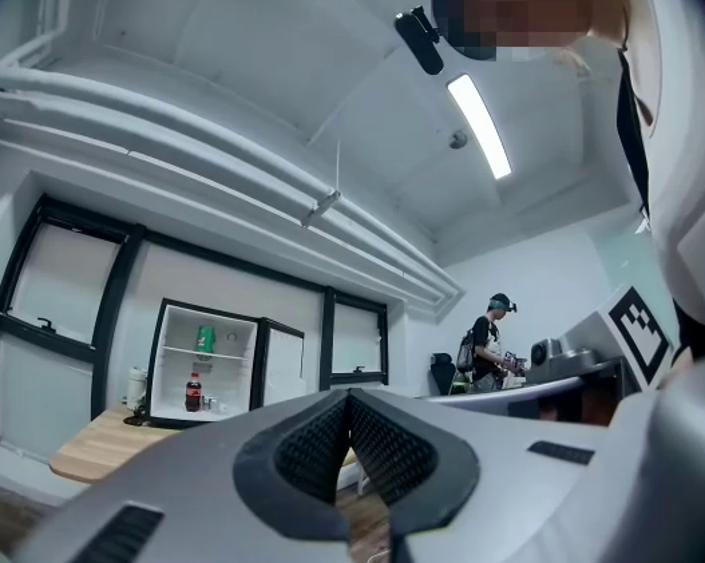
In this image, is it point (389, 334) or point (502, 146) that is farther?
point (389, 334)

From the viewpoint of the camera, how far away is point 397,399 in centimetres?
9.9

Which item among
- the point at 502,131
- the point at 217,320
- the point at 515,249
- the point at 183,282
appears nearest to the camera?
the point at 217,320

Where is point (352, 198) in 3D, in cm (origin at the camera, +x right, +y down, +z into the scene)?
(0.5, -92.4, 215.1)

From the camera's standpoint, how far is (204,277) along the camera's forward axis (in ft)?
4.230

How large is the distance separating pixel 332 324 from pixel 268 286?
2.275 feet

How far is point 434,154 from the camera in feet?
7.048

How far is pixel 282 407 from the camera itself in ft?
0.295

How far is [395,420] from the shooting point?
74 mm

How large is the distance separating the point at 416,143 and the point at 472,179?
3.385 ft

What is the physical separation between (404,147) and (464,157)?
0.796 meters

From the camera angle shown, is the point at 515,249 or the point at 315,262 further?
the point at 515,249

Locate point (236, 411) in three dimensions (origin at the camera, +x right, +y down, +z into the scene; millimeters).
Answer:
(-536, 606, 754)

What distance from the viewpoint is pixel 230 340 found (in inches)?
34.69

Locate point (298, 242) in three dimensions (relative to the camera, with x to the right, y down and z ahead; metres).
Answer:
(-0.440, -0.322, 1.611)

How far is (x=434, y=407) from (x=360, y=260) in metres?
1.877

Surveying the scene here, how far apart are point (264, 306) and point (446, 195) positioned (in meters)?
2.850

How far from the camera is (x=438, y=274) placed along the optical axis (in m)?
2.240

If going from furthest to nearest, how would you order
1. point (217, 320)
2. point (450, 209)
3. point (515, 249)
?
point (450, 209) → point (515, 249) → point (217, 320)

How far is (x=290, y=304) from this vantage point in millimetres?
1752

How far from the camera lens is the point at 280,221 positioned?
4.675ft

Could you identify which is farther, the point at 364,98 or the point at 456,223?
the point at 456,223

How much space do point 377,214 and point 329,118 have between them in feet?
3.984
